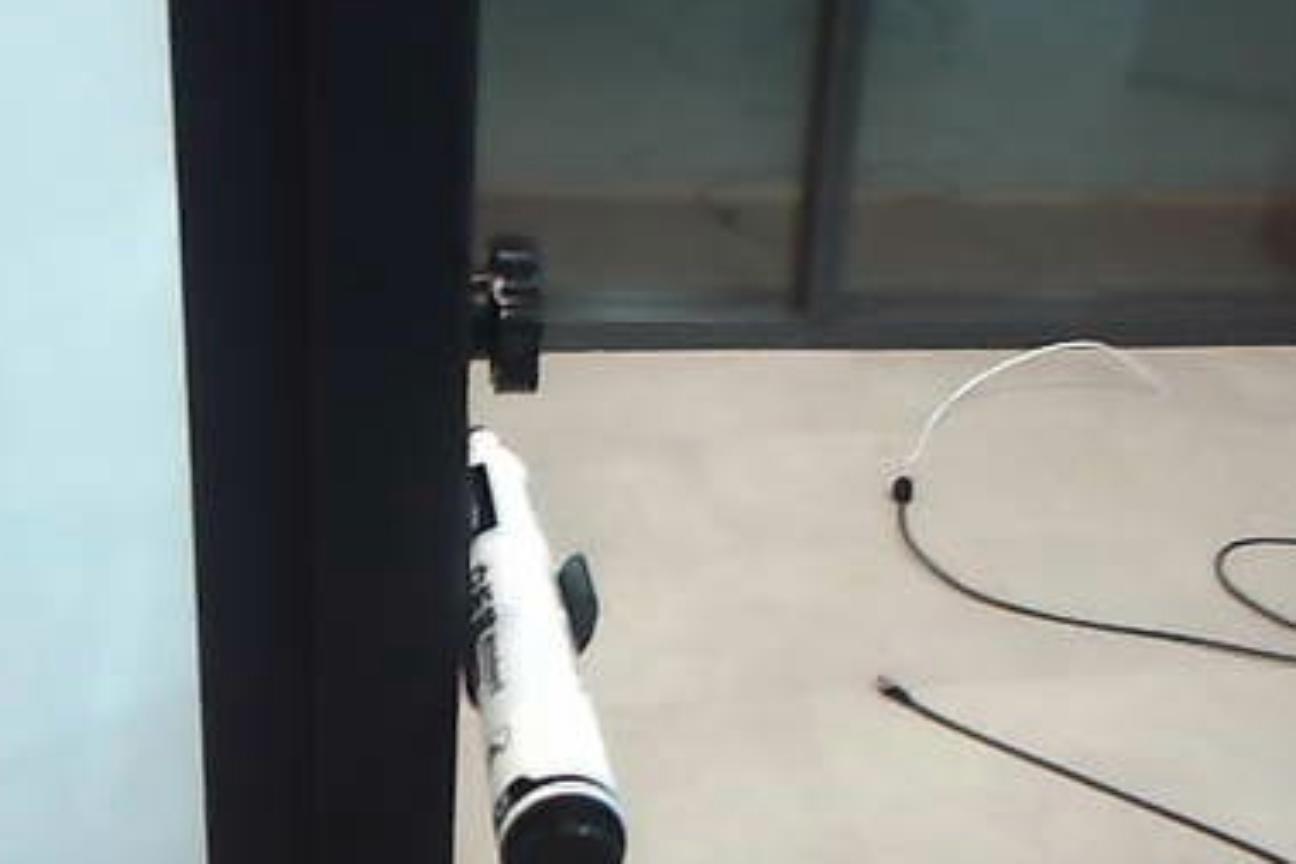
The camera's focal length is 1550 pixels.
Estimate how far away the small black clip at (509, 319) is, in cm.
21.1
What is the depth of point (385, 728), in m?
0.222
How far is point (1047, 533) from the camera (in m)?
2.013
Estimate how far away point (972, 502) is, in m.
2.076
